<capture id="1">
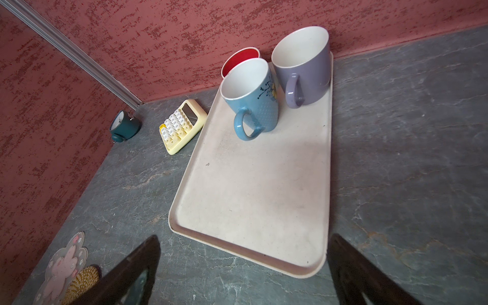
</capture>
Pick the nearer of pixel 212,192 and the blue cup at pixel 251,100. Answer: the blue cup at pixel 251,100
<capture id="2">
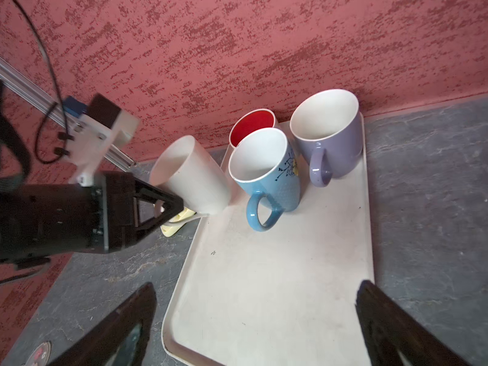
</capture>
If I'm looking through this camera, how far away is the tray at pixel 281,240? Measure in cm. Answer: 29.1 centimeters
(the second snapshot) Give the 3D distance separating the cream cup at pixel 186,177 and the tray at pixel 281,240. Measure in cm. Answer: 15.3 centimeters
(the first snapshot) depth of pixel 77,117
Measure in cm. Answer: 58.6 centimeters
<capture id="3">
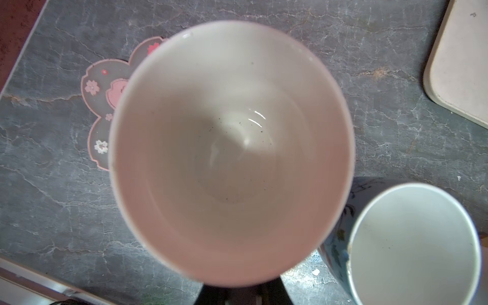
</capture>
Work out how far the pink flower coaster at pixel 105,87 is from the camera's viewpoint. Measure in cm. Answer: 19.6 centimeters
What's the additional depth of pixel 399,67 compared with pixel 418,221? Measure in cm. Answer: 9.4 centimeters
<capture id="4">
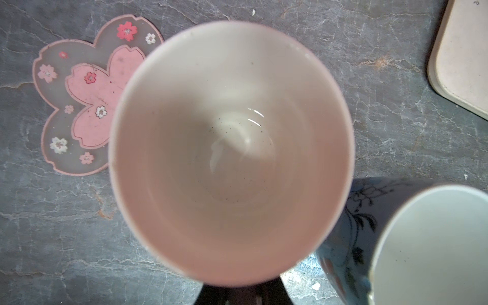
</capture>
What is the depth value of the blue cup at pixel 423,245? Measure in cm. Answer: 11.6 centimeters
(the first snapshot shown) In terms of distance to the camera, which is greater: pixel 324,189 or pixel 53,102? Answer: pixel 53,102
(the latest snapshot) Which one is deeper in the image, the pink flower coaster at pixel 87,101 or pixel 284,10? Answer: pixel 284,10
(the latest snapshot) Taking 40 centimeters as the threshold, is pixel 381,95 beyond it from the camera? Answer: no
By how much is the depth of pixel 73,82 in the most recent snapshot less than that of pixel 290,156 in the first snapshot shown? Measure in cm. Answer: 11.6 centimeters
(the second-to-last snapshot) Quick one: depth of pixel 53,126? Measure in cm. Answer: 19.4 centimeters
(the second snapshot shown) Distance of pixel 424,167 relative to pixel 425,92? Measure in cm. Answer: 13.0 centimeters
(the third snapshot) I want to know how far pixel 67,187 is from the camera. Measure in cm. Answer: 19.3 centimeters
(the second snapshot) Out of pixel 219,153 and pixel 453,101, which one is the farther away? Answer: pixel 219,153
